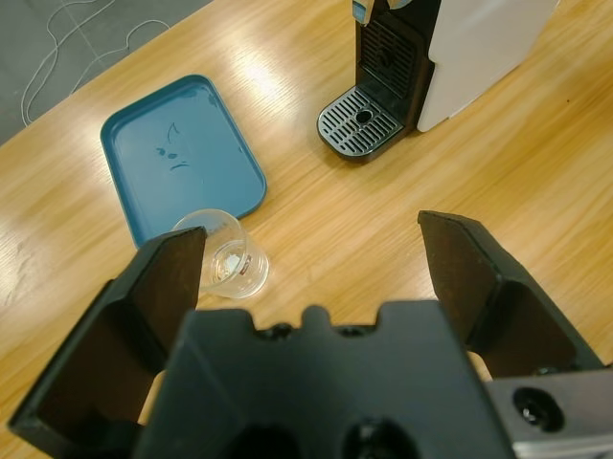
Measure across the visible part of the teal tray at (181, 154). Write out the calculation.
True size ~ 17.6 cm
Edge pixels: (113, 179), (243, 137)
Apparent size = sqrt((243 - 113)**2 + (179 - 137)**2) = 137 px
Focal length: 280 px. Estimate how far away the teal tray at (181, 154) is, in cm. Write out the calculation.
Distance = focal length * true size / apparent size = 280 * 17.6 / 137 = 36.0 cm
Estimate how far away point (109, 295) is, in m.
0.07
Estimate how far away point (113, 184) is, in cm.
37.2
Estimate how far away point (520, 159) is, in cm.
31.4
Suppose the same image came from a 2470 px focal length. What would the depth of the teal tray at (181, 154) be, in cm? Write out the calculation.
Distance = focal length * true size / apparent size = 2470 * 17.6 / 137 = 317.3 cm
